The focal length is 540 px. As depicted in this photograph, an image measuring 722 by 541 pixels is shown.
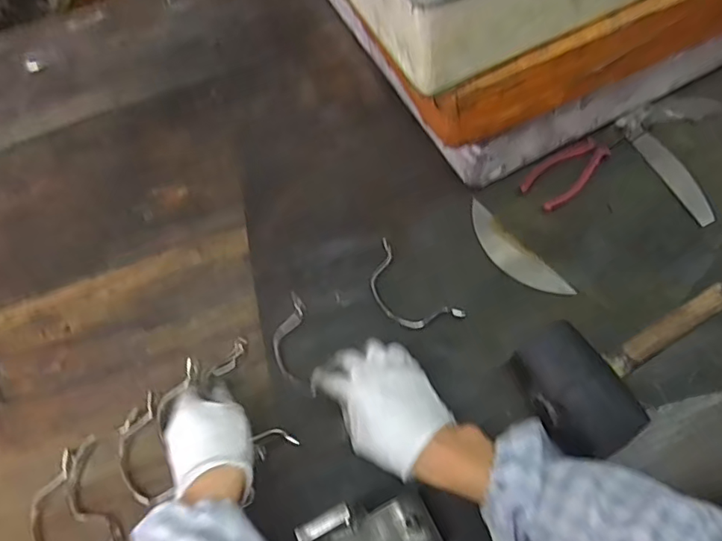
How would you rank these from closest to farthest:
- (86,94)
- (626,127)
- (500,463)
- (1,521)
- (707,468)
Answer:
1. (500,463)
2. (707,468)
3. (1,521)
4. (626,127)
5. (86,94)

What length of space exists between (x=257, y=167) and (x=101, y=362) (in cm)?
28.0

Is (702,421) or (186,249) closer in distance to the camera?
(702,421)

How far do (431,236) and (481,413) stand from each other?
197mm

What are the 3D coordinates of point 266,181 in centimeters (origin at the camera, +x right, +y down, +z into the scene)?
(-11.1, -10.5, 66.5)

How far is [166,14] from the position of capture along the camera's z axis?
829mm

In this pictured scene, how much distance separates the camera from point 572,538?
1.191 feet

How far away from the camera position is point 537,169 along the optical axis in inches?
23.74

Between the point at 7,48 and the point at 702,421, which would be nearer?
the point at 702,421

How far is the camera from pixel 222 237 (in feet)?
2.094

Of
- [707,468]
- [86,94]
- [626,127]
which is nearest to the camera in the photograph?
[707,468]

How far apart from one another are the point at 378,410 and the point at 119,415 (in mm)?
288

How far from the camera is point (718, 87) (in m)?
0.615

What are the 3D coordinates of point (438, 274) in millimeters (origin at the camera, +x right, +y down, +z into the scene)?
(83, 5, 568)

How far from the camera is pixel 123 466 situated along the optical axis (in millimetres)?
527

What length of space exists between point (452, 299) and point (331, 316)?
5.06 inches

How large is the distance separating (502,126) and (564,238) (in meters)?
0.140

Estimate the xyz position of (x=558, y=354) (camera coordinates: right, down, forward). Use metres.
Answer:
(0.168, 0.071, 0.442)

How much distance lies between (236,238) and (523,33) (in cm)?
37.1

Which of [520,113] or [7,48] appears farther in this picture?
[7,48]

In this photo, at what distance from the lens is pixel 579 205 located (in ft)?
1.884

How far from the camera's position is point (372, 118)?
2.226ft

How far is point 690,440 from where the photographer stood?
466 mm
